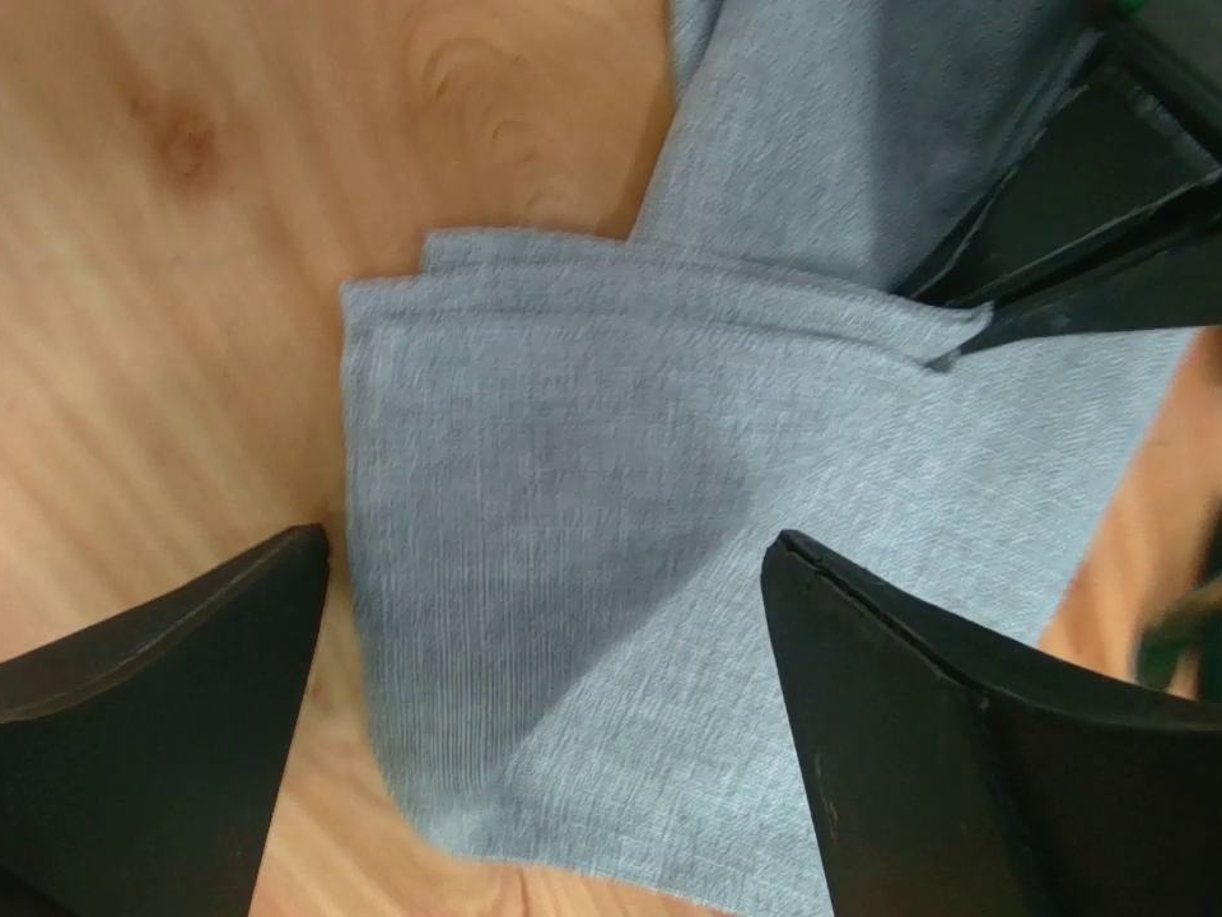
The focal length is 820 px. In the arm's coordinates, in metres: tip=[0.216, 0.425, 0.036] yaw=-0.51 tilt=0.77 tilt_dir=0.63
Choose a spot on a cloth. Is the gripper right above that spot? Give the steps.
Cloth: at (658, 396)
Spot straight below the gripper: (512, 528)
Error right in the image ~ 0.030 m
Error up in the image ~ 0.025 m
Image right, in the arm's axes = (cos(yaw), sin(yaw)) = (cos(-0.51), sin(-0.51)) = (0.873, -0.488)
Image up, in the arm's axes = (-sin(yaw), cos(yaw)) = (0.488, 0.873)
Move = error right * image right + error up * image up = 0.030 * (0.873, -0.488) + 0.025 * (0.488, 0.873) = (0.038, 0.007) m
Goal = tip + move = (0.216, 0.425) + (0.038, 0.007) = (0.254, 0.432) m
Distance to move = sqrt(0.038**2 + 0.007**2) = 0.039 m
Lined up (within 0.02 m)? 0.039 >= 0.02, so no
